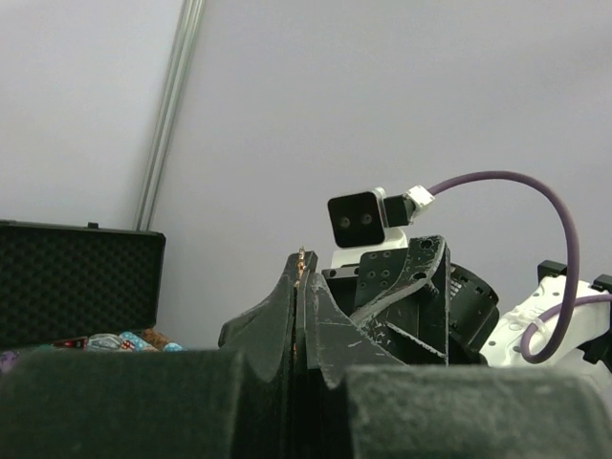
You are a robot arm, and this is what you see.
**how far is the point at (x=239, y=217) from the point at (x=85, y=113) in real life
A: 111mm
B: 198mm
C: 352mm**
C

**What's the distance to the point at (x=284, y=121) from the camera position?
A: 852mm
B: 1741mm**
A

**How far away does the point at (x=85, y=113) sit from the point where this was shot?
A: 756mm
B: 1283mm**
A

